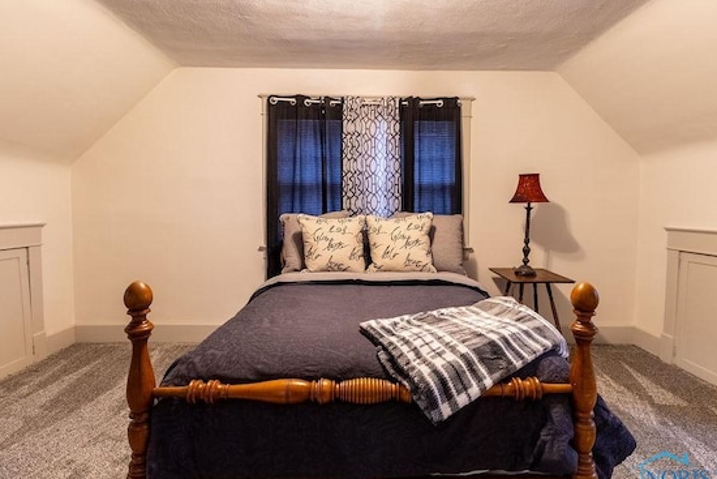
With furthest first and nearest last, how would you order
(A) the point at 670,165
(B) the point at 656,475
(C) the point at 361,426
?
(A) the point at 670,165 → (B) the point at 656,475 → (C) the point at 361,426

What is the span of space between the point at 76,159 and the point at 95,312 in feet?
3.93

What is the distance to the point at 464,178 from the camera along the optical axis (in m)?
3.16

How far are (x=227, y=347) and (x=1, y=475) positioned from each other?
48.4 inches

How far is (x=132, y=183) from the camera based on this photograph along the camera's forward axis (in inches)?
124

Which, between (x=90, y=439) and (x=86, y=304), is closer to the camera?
(x=90, y=439)

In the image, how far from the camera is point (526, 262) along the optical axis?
2.90m

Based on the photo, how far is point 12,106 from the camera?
89.7 inches

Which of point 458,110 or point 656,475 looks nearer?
point 656,475

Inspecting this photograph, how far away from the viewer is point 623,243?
10.4 feet

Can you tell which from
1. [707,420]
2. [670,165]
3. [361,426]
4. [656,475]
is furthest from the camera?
[670,165]

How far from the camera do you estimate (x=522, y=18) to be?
227 cm

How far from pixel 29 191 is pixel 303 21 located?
2176 mm

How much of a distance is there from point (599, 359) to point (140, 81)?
382 cm

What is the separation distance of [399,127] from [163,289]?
7.36 feet

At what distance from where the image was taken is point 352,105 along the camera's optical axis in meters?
3.08

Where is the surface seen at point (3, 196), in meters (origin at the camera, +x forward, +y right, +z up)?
(2.56, -2.25, 0.27)

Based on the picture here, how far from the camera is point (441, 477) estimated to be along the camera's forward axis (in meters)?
1.11

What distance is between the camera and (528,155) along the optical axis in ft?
10.3

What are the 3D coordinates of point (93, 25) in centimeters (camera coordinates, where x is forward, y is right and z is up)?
(222, -147, 118)

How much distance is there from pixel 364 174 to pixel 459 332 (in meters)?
2.04

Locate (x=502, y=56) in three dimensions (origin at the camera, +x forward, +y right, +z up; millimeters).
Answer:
(2839, 1025, 1299)

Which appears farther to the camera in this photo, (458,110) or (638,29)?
(458,110)
